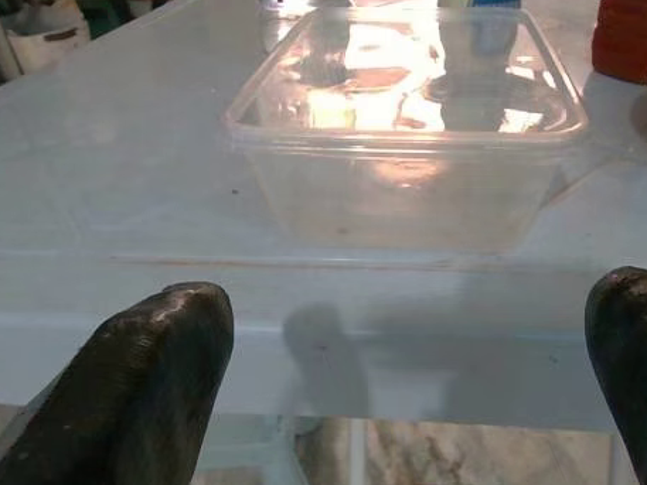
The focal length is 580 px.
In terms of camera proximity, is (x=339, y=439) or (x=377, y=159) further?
(x=339, y=439)

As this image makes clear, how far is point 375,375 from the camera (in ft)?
0.57

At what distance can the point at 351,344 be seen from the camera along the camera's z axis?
171 millimetres

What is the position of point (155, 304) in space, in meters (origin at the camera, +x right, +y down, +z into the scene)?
(-0.024, 0.009, 0.085)

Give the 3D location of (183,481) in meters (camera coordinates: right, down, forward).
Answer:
(-0.020, 0.034, 0.080)

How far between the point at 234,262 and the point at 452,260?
7.6 centimetres

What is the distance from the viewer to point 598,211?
0.708 feet

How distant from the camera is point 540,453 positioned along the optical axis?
94.3 centimetres

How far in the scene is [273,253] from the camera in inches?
8.13

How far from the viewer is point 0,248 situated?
0.722ft

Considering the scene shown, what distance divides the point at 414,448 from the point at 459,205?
88.4 centimetres

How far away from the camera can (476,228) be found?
0.638ft

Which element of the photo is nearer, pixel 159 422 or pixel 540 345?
pixel 159 422

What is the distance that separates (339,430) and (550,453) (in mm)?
374

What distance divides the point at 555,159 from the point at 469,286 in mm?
48

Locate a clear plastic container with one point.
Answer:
[411,122]

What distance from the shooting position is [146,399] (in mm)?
67

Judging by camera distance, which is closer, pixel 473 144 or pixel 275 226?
pixel 473 144
